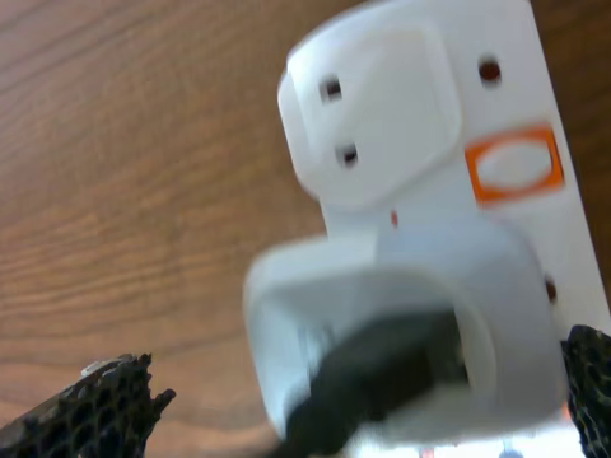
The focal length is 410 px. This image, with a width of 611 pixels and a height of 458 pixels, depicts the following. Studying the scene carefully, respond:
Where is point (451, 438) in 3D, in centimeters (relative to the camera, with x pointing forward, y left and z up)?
(7.6, -2.8, -4.0)

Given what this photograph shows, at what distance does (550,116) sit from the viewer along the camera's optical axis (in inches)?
3.70

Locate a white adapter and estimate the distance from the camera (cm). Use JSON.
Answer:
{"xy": [511, 323], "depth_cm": 6.9}

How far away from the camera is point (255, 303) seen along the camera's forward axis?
0.314ft

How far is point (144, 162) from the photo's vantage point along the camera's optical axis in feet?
0.62

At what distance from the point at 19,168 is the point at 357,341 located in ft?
0.78

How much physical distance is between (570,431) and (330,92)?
106mm

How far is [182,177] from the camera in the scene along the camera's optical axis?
0.18 m

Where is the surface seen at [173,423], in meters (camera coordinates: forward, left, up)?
(0.195, 0.060, -0.089)

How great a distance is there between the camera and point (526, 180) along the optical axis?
0.10m

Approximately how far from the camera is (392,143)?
0.10m

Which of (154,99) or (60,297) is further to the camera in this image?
(60,297)

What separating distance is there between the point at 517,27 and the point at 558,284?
2.48 inches

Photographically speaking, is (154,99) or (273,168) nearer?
(273,168)

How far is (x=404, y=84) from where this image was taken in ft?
0.33

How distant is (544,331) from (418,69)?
0.218 feet

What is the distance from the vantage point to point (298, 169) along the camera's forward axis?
0.12 meters
